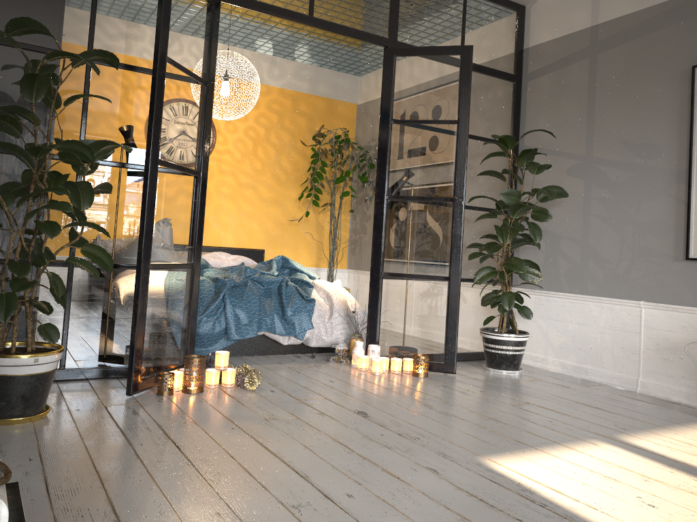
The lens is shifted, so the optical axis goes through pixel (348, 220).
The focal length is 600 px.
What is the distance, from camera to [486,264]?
16.1 ft

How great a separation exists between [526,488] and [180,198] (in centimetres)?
230

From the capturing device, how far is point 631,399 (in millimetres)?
3729

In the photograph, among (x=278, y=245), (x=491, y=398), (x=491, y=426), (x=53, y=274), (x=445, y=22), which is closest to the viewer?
(x=53, y=274)

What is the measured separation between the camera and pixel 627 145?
4211 millimetres

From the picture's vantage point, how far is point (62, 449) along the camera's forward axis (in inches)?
88.1

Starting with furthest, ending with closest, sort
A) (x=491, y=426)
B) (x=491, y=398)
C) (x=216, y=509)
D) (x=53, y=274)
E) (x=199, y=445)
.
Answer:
1. (x=491, y=398)
2. (x=491, y=426)
3. (x=53, y=274)
4. (x=199, y=445)
5. (x=216, y=509)

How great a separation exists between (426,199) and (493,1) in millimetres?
1902

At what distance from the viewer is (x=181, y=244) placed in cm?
345

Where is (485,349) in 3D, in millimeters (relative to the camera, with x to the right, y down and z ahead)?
(1004, 946, 4406)

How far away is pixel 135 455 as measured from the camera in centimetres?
224

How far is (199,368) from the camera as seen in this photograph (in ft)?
10.5

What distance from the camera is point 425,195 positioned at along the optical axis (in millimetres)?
4278

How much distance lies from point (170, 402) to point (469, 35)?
3546 millimetres

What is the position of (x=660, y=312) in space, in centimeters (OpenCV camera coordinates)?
(203, 60, 391)

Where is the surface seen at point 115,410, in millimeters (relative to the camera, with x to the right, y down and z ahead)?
(-1083, 886, 2799)

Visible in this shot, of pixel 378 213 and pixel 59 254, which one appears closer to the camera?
pixel 59 254

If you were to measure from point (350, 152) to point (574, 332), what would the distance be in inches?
131

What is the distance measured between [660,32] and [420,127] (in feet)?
5.64

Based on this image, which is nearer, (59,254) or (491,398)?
(59,254)

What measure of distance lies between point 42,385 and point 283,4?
2714 mm

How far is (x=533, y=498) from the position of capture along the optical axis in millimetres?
2058

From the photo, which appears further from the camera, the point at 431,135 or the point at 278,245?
the point at 278,245
